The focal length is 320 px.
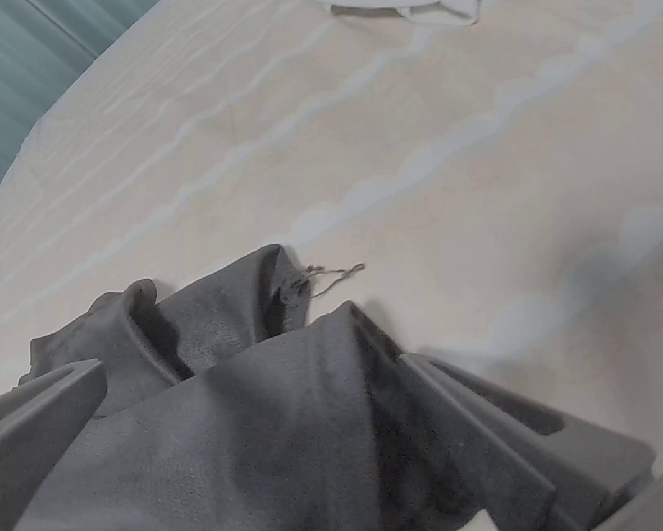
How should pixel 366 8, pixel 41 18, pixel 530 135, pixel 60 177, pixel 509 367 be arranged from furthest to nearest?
pixel 41 18 → pixel 60 177 → pixel 366 8 → pixel 530 135 → pixel 509 367

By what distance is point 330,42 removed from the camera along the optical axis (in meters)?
0.202

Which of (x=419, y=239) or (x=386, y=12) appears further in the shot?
(x=386, y=12)

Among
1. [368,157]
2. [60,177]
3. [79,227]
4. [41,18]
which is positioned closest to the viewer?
[368,157]

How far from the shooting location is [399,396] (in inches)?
3.97

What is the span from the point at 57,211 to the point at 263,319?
38.9 centimetres

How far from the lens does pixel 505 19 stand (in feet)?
0.483

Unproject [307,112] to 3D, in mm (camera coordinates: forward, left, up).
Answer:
(183, 11, 92)

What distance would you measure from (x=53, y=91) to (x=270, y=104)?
1.771 metres

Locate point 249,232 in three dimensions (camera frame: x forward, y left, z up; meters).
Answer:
(0.167, 0.043, 0.017)

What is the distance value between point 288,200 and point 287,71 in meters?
0.118

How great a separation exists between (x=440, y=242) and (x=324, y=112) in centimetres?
10.5

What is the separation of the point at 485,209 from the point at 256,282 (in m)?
0.095

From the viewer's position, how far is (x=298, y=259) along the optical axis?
14.9 cm

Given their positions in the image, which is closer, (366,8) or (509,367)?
(509,367)

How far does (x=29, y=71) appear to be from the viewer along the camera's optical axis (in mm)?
922

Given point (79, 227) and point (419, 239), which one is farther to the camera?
point (79, 227)

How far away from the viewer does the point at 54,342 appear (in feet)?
0.565

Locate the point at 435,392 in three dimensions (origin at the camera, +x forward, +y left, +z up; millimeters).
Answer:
(88, -29, -34)

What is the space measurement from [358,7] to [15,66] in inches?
71.92

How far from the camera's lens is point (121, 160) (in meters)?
0.282

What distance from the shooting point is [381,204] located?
0.466 feet

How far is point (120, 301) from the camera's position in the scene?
145mm
